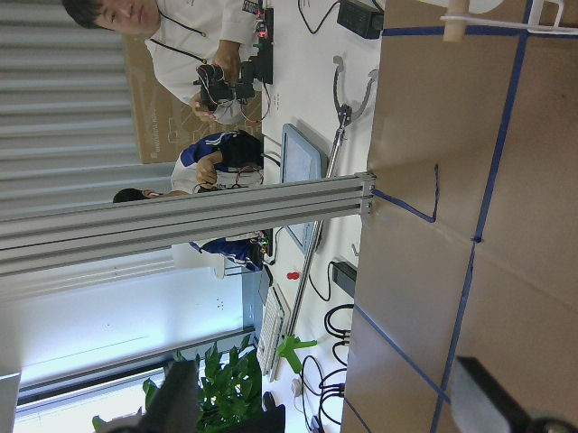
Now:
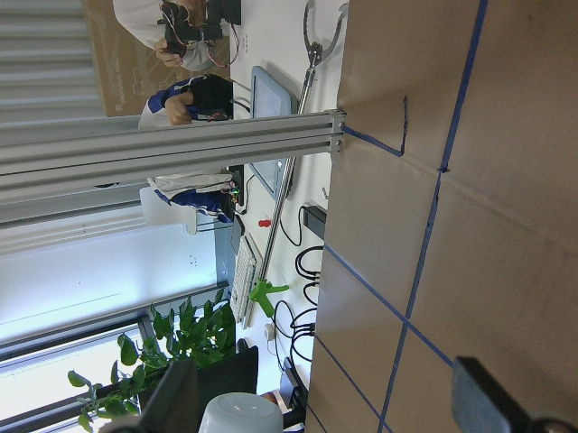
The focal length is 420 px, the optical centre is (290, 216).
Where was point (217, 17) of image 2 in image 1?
[249, 78]
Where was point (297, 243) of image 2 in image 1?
[326, 298]
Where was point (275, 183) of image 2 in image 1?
[304, 237]
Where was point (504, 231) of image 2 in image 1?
[545, 308]
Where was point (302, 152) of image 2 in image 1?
[333, 215]
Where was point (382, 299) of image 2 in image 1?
[415, 367]
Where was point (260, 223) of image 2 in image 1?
[289, 275]
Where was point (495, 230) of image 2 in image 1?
[535, 306]
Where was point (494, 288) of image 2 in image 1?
[536, 366]
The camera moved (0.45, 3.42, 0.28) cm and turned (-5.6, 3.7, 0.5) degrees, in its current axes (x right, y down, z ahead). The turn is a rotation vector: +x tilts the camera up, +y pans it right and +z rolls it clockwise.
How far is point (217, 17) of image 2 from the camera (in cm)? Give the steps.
In image 1: (249, 78)
Lens distortion: small
Corrected for the turn = (249, 78) rotated by (5.6, -3.7, -0.5) degrees = (218, 30)
Shift in y = 30 - 17 = 13 px
Pixels from centre = 30 - 216 = -186 px
Depth = (focal length * move down - pixels from centre * move ahead) / shift = (420 * 3.42 - (-186) * 0.28) / 13 = (1436.4 - (-52.08)) / 13 = 1488.48 / 13 = 114.5 cm
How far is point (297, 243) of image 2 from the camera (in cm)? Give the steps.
In image 1: (326, 298)
Lens distortion: small
Corrected for the turn = (326, 298) rotated by (5.6, -3.7, -0.5) degrees = (299, 256)
Shift in y = 256 - 243 = 13 px
Pixels from centre = 256 - 216 = 40 px
Depth = (focal length * move down - pixels from centre * move ahead) / shift = (420 * 3.42 - 40 * 0.28) / 13 = (1436.4 - 11.2) / 13 = 1425.2 / 13 = 109.6 cm
